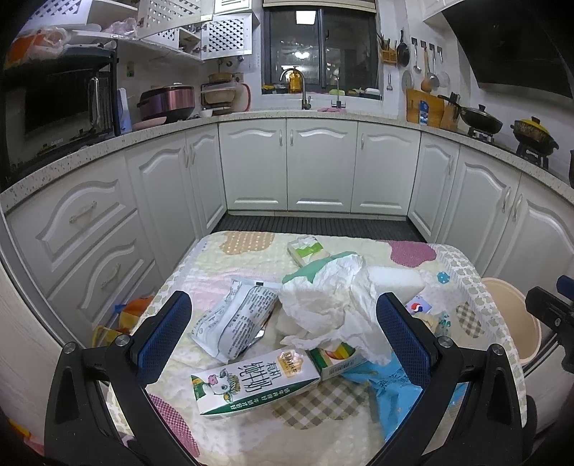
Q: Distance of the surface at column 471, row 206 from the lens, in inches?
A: Approx. 30.1 in.
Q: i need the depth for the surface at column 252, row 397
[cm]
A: Approx. 15.7 cm.
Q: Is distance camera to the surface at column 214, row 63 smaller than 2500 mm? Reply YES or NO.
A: YES.
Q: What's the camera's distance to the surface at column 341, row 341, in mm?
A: Approx. 202 mm.
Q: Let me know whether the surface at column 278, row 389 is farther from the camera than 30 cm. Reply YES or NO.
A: NO.
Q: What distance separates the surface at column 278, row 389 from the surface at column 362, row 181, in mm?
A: Approx. 1475 mm.
